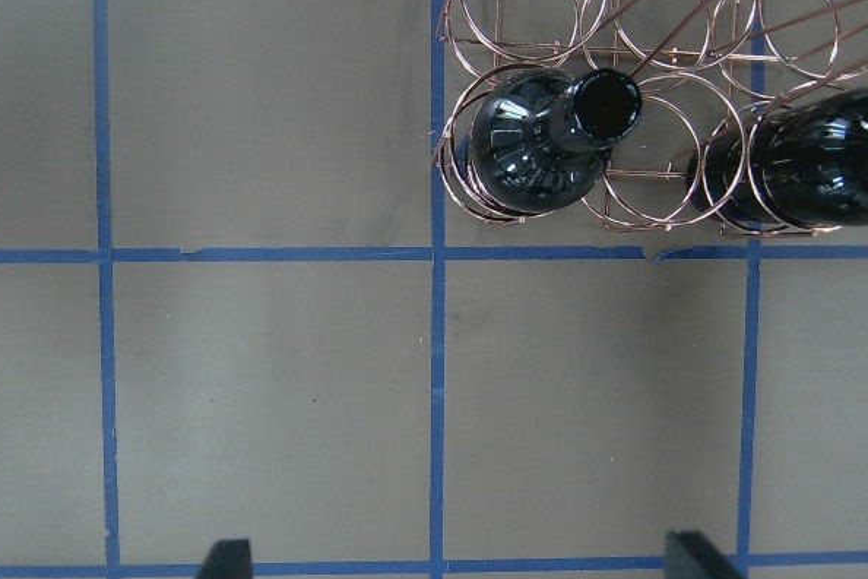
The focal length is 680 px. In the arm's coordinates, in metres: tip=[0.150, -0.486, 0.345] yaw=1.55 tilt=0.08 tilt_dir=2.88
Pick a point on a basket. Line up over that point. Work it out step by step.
Basket: pixel (516, 15)
Going straight down, the gripper lands at: (412, 371)
Offset right in the picture ≈ 0.079 m
Offset up in the picture ≈ 0.260 m
Picture right, in the arm's axes = (cos(yaw), sin(yaw)) = (cos(1.55), sin(1.55)) = (0.021, 1.000)
Picture up, in the arm's axes = (-sin(yaw), cos(yaw)) = (-1.000, 0.021)
Move = offset right × picture right + offset up × picture up = 0.079 × (0.021, 1.000) + 0.260 × (-1.000, 0.021) = (-0.258, 0.084) m
Target = tip + move = (0.150, -0.486) + (-0.258, 0.084) = (-0.108, -0.402) m
Distance to move = √((-0.258)² + 0.084²) = 0.271 m
Lined up before moving (within 0.02 m)? 0.271 ≥ 0.02, so no
